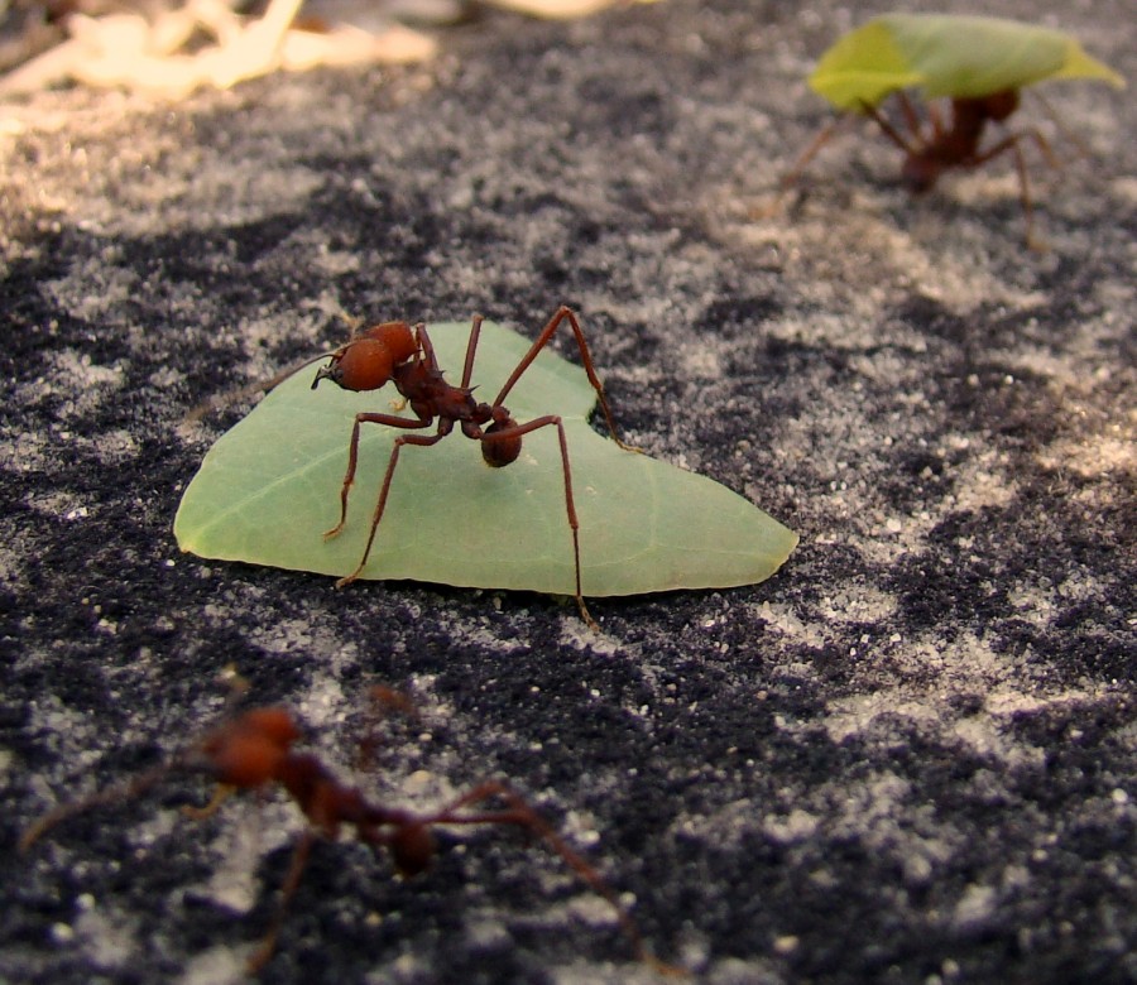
(1) In this picture, how far from the camera is the red ant at column 337, row 807?
Solution: 5.1 cm
(2) Estimate the distance between the camera and the small green leaf fragment at column 468, row 494.
Solution: 6.1 cm
(3) Tell me the distance from the camera to point column 168, row 225.
Solution: 7.6 cm
(4) Check whether the distance from the camera to point column 901, row 739 exceeds 4 cm.
Solution: yep
(5) please estimate depth for point column 924, row 435
Solution: 6.8 cm
(6) Is the camera more than 3 cm away from point column 1, row 596?
Solution: yep
